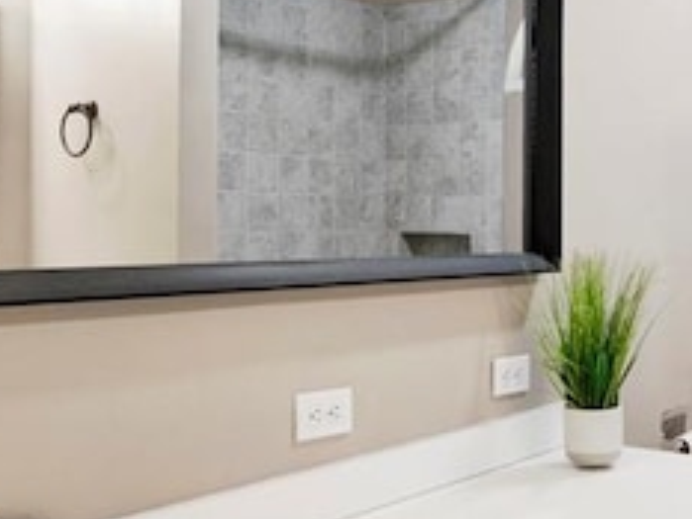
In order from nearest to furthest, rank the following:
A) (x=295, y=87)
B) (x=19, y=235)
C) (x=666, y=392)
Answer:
(x=19, y=235)
(x=295, y=87)
(x=666, y=392)

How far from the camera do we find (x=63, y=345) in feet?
4.71

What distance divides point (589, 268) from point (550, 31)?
529 millimetres

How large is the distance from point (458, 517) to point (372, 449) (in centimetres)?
20

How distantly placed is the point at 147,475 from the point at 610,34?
5.10 feet

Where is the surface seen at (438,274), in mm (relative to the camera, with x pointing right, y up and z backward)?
(175, -28, -1963)

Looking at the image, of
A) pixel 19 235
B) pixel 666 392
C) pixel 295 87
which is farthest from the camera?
pixel 666 392

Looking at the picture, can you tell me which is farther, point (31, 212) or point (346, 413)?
point (346, 413)

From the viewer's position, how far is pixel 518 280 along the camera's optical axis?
2.20 m

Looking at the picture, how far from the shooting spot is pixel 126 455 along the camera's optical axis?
4.91ft

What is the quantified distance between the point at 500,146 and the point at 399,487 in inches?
28.4

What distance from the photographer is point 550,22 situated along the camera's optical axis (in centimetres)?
224

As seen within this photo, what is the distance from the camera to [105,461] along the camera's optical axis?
1473 mm

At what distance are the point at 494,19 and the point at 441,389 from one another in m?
0.76

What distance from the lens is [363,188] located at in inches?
74.2

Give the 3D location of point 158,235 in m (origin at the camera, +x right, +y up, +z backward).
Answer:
(-0.25, 0.03, -1.54)

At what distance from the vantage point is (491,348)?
6.99ft

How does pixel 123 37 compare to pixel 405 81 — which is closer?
pixel 123 37

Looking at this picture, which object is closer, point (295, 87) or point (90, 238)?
point (90, 238)

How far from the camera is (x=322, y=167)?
71.5 inches

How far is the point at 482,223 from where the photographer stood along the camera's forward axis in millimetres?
2105

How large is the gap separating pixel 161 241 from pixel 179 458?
0.31 meters

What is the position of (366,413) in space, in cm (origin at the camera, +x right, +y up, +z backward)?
(4, -27, -185)
